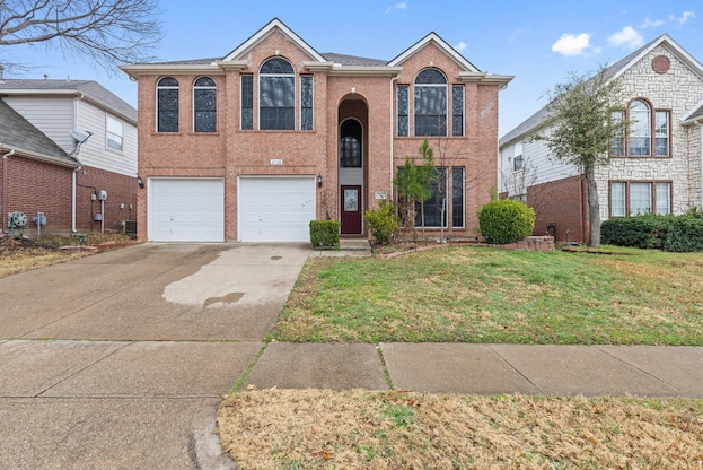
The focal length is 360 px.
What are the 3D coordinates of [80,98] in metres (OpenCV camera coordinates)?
(-11.31, -5.68, 14.83)

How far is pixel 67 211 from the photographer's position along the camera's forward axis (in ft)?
47.4

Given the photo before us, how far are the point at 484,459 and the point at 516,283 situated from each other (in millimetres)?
5507

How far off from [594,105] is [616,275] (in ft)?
25.6

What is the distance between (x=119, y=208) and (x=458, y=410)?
1940 cm

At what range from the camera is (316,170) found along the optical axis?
42.7ft

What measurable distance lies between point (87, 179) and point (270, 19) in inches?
409

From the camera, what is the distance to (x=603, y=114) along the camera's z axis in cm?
1297

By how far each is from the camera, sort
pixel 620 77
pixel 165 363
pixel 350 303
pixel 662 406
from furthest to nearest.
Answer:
pixel 620 77, pixel 350 303, pixel 165 363, pixel 662 406

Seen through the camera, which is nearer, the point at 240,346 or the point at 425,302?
the point at 240,346

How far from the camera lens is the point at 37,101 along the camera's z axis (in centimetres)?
1487

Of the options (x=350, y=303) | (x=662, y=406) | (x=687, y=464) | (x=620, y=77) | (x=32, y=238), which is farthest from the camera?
(x=620, y=77)

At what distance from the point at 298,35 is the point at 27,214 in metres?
11.7

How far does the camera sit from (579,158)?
1342cm

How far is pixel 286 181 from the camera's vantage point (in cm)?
1320

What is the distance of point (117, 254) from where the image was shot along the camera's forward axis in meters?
10.4

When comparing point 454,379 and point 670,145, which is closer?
point 454,379

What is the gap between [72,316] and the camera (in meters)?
5.31

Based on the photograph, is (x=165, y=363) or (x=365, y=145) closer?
(x=165, y=363)

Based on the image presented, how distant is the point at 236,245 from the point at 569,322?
10.0 meters

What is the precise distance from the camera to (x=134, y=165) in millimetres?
18749

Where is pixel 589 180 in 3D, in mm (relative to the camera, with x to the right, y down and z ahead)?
(9032, -2082, 13649)

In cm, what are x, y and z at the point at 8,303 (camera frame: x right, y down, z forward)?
(-571, 113, 591)
